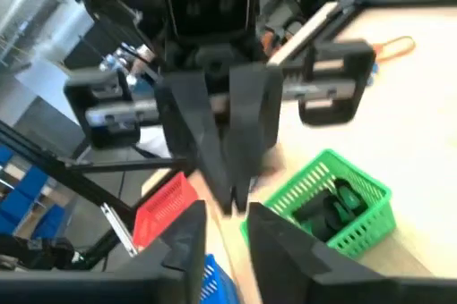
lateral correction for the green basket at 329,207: right
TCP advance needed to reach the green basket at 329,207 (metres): 0.20
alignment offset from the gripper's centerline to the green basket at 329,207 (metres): 0.14 to the right; 0.11 down
